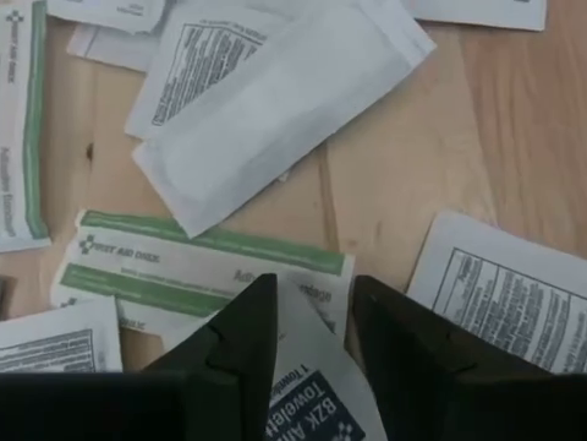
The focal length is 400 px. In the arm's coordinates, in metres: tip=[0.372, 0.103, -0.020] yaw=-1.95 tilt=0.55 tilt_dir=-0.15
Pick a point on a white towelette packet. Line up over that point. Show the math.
White towelette packet: at (308, 392)
Where the gripper would land: (327, 288)
Error right in the picture ≈ -0.005 m
Error up in the picture ≈ -0.028 m
Picture right, in the arm's axes = (cos(yaw), sin(yaw)) = (cos(-1.95), sin(-1.95)) = (-0.370, -0.929)
Picture up, in the arm's axes = (-sin(yaw), cos(yaw)) = (0.929, -0.370)
Move = error right × picture right + error up × picture up = -0.005 × (-0.370, -0.929) + (-0.028) × (0.929, -0.370) = (-0.024, 0.015) m
New position = tip + move = (0.372, 0.103) + (-0.024, 0.015) = (0.348, 0.118) m
Distance to move = √((-0.024)² + 0.015²) = 0.028 m
Lined up already (within 0.02 m)? 0.028 ≥ 0.02, so no
